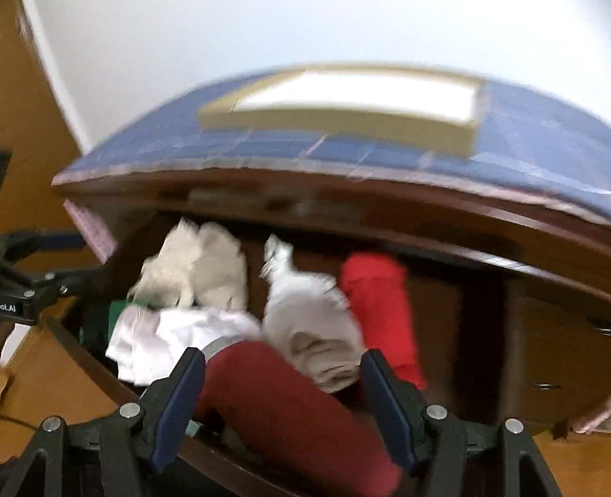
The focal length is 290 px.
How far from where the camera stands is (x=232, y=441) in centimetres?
18.5

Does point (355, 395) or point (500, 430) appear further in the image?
point (355, 395)

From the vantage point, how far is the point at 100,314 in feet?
0.713

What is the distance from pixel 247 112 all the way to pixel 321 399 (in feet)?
0.922

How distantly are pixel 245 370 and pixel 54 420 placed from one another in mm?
115

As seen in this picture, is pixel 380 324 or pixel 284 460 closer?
pixel 284 460

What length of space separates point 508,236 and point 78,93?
1.811 m

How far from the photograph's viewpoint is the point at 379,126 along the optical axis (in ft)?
0.741

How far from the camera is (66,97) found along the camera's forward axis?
105.2cm

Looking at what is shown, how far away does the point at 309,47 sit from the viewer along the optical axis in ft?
2.155

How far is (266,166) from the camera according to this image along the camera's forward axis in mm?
227

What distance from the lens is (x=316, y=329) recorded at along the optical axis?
8.07 inches

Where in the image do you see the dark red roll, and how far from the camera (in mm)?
[292, 415], 143 mm

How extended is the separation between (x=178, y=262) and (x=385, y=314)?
218mm

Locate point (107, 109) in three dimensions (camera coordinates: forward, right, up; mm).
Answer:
(1074, -951, 722)

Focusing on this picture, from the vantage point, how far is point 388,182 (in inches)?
7.32

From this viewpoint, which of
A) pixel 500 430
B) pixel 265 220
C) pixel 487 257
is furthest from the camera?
pixel 265 220

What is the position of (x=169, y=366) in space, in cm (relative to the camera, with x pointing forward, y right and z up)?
(18.3, -9.9, -8.5)
